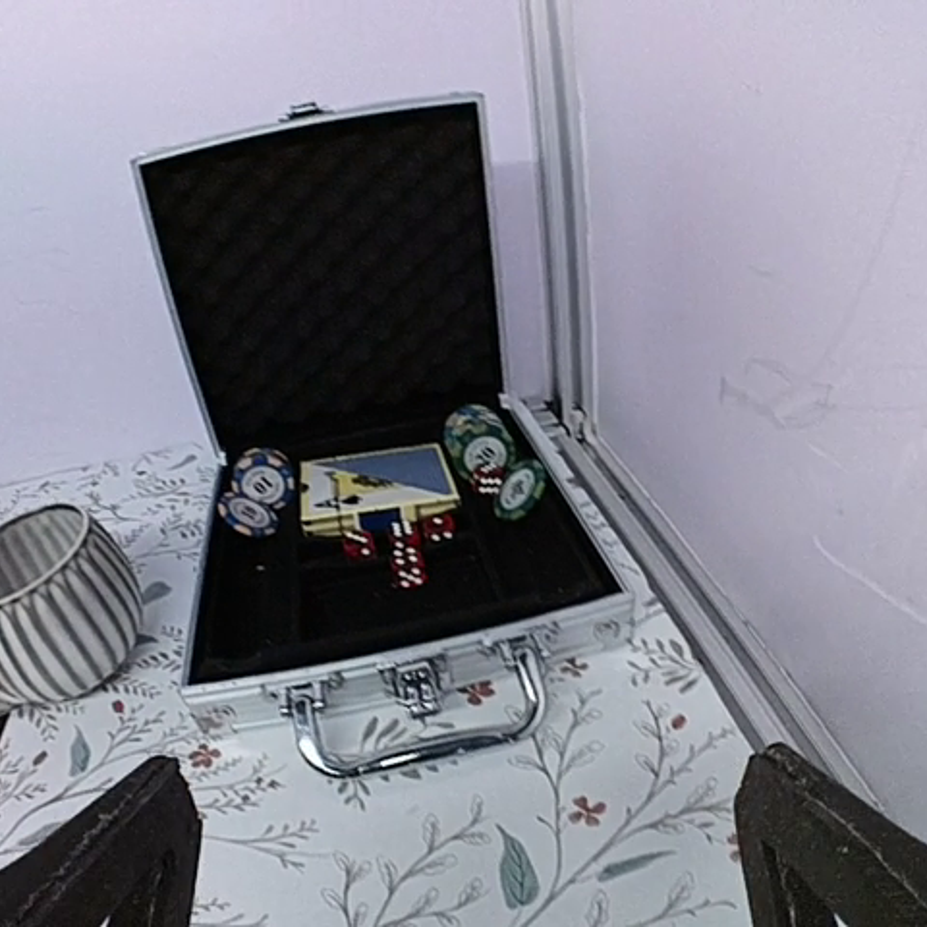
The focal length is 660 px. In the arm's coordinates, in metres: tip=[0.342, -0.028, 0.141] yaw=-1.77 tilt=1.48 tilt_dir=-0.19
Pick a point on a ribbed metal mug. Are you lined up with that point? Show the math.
Ribbed metal mug: pixel (45, 599)
Where the gripper would land if it went straight down: below the image
Error right in the image ≈ -0.195 m
Error up in the image ≈ 0.133 m
Image right, in the arm's axes = (cos(yaw), sin(yaw)) = (cos(-1.77), sin(-1.77)) = (-0.198, -0.980)
Image up, in the arm's axes = (-sin(yaw), cos(yaw)) = (0.980, -0.198)
Move = error right · image right + error up · image up = -0.195 · (-0.198, -0.980) + 0.133 · (0.980, -0.198) = (0.169, 0.165) m
Target = tip + move = (0.342, -0.028) + (0.169, 0.165) = (0.511, 0.137) m
Distance to move = √(0.169² + 0.165²) = 0.236 m
Lined up (within 0.02 m)? 0.236 ≥ 0.02, so no
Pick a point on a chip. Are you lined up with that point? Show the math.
Chip: pixel (522, 491)
Where the gripper would land if it went straight down: below the image
Error right in the image ≈ 0.023 m
Error up in the image ≈ 0.258 m
Image right, in the arm's axes = (cos(yaw), sin(yaw)) = (cos(-1.77), sin(-1.77)) = (-0.198, -0.980)
Image up, in the arm's axes = (-sin(yaw), cos(yaw)) = (0.980, -0.198)
Move = error right · image right + error up · image up = 0.023 · (-0.198, -0.980) + 0.258 · (0.980, -0.198) = (0.248, -0.074) m
Target = tip + move = (0.342, -0.028) + (0.248, -0.074) = (0.590, -0.102) m
Distance to move = √(0.248² + (-0.074)²) = 0.259 m
Lined up (within 0.02 m)? 0.259 ≥ 0.02, so no
